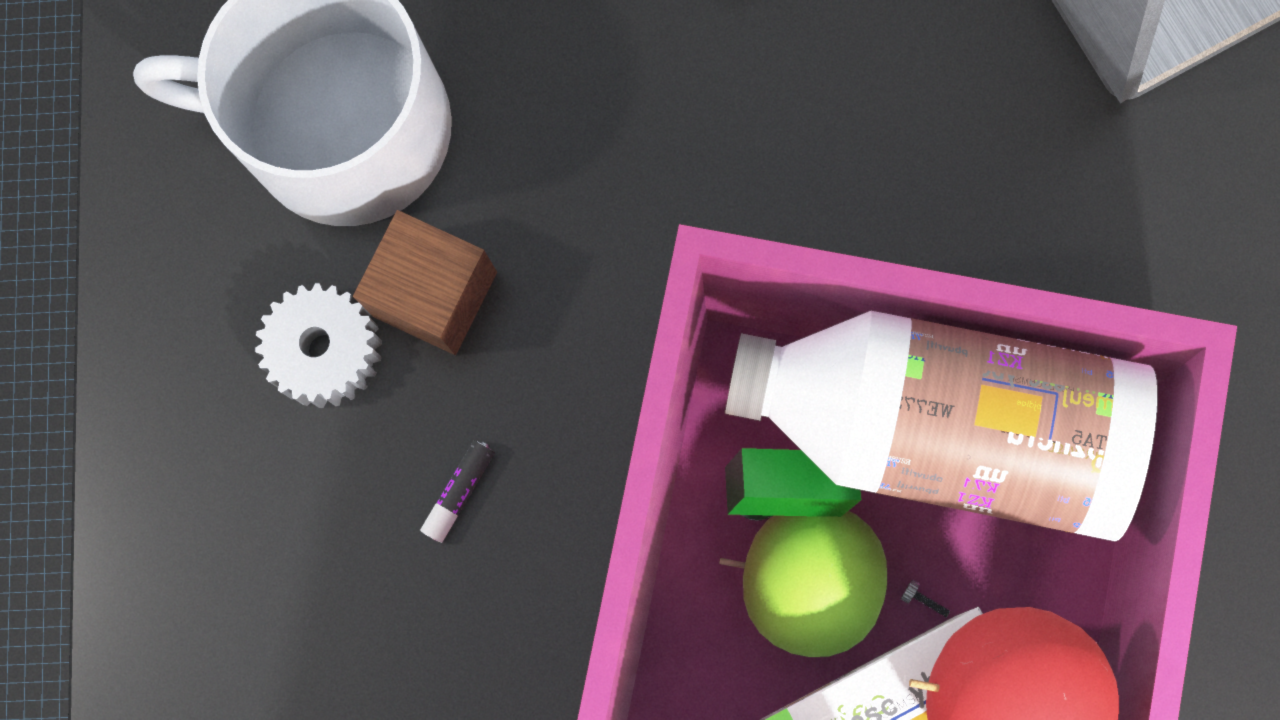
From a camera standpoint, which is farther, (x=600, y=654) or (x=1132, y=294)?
(x=1132, y=294)

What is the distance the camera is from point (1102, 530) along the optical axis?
0.649 metres

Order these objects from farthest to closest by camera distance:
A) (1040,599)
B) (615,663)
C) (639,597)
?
(1040,599) → (639,597) → (615,663)

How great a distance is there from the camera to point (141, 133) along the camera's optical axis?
2.655ft

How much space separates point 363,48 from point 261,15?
0.058 m

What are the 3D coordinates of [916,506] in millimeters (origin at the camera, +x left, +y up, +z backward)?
(-114, -60, -756)

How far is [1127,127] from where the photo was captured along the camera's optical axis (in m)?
0.783

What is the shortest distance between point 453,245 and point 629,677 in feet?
0.618

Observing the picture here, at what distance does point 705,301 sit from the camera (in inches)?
29.13

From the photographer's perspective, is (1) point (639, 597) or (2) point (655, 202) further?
(2) point (655, 202)

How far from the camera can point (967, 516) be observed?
754 millimetres

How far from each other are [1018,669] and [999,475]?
0.236ft

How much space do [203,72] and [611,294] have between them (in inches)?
7.51

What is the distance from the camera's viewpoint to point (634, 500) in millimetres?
646

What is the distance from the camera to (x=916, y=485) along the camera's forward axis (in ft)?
2.129

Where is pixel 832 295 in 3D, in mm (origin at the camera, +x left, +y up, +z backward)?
(-72, 24, -683)

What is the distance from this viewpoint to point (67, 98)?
176.3 cm

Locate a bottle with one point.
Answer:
(960, 418)

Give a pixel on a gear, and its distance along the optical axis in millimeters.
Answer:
[297,338], 769 millimeters
